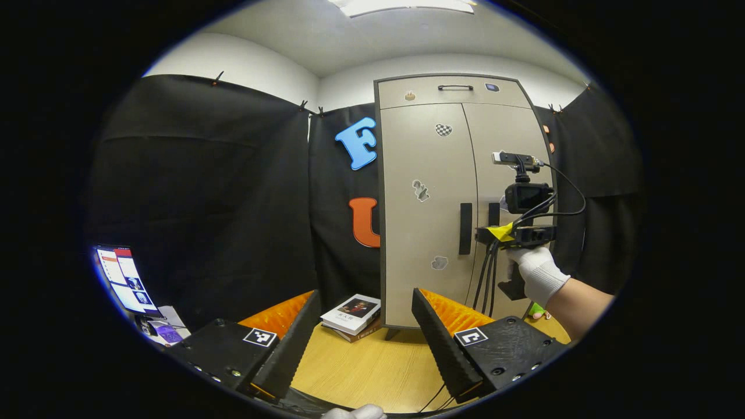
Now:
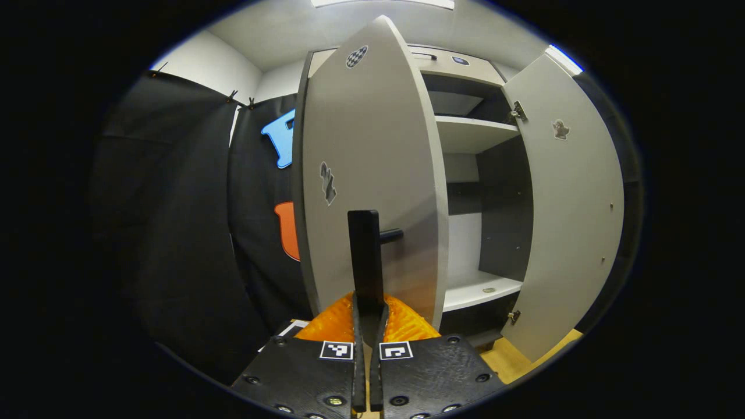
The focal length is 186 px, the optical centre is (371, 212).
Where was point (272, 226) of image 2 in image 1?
[346, 216]
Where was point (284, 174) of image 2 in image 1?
[358, 175]
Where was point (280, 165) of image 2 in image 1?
[354, 167]
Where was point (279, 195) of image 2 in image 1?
[354, 192]
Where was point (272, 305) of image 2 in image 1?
[333, 281]
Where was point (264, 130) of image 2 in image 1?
[337, 137]
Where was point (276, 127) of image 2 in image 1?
[347, 135]
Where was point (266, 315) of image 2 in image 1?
[326, 290]
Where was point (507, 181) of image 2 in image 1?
hidden
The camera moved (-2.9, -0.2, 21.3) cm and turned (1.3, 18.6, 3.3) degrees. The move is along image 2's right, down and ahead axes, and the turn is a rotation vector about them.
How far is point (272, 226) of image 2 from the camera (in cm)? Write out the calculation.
In image 1: (346, 216)
Lens distortion: too large to triangulate
Depth ≈ 77.9 cm
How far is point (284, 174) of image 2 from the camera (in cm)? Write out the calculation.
In image 1: (358, 175)
Lens distortion: too large to triangulate
Depth ≈ 79.2 cm
